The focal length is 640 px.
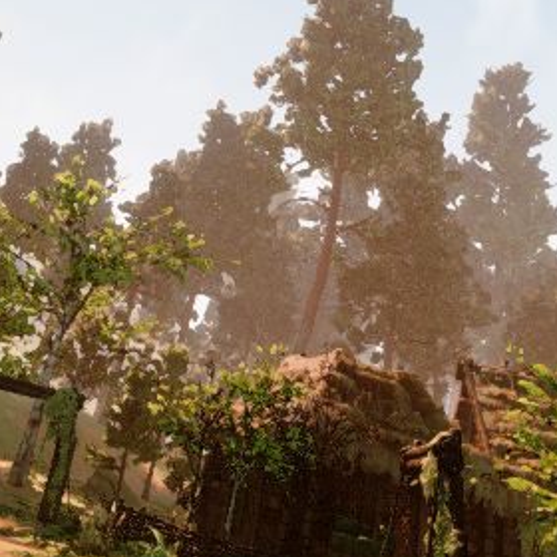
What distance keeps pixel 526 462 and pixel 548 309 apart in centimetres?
4804

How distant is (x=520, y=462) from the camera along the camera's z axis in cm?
2186

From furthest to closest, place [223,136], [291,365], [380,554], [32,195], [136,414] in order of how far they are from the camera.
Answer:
1. [223,136]
2. [136,414]
3. [32,195]
4. [291,365]
5. [380,554]

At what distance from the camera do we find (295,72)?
206 feet

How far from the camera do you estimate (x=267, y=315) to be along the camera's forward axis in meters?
67.9

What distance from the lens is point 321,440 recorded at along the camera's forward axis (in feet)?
57.9

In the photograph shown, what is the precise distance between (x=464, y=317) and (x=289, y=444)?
5231 centimetres

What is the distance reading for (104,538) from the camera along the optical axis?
53.8ft

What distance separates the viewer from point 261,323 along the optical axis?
6775cm

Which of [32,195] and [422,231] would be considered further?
[422,231]

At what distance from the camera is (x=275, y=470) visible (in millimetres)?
17712

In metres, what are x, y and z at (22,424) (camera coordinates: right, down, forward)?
(-17.37, 9.59, 42.98)

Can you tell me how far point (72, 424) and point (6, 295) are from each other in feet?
38.4

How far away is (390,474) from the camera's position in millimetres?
18140

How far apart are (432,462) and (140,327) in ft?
72.6

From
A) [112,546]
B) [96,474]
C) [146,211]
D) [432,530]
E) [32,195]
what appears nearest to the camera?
[432,530]

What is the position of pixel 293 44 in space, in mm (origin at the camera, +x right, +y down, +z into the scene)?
(1475, -24925, 65120)

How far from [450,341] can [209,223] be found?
27.4m

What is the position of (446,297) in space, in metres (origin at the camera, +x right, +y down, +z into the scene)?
(16.12, 1.20, 67.36)

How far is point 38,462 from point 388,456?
20466 mm

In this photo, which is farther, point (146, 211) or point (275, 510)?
point (146, 211)

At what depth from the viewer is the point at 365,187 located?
2767 inches
